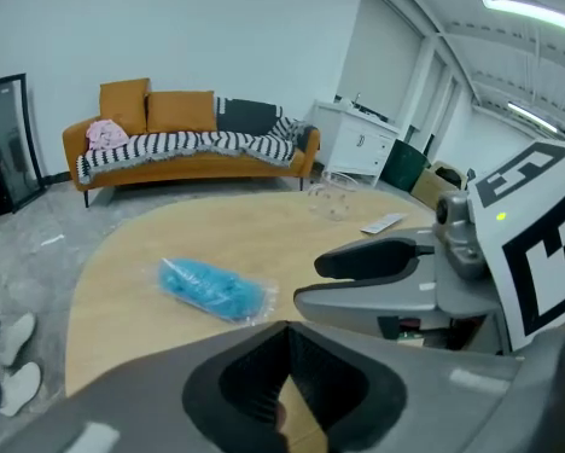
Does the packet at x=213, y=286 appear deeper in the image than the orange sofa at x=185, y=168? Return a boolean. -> false
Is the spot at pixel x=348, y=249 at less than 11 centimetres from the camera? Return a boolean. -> false
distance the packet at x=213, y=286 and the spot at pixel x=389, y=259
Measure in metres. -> 0.173 metres
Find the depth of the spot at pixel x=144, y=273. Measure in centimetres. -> 21.0 centimetres
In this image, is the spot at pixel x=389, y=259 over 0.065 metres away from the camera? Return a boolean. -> true
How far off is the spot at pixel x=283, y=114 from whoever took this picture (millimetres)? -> 1676 millimetres
